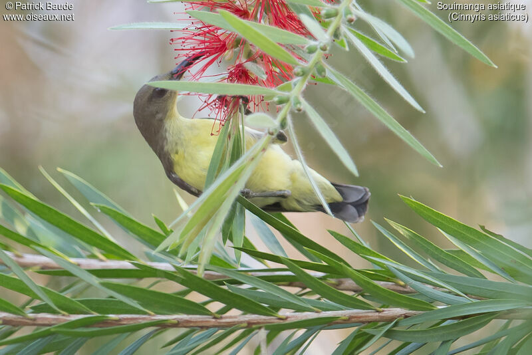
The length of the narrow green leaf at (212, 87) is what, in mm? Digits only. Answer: 41
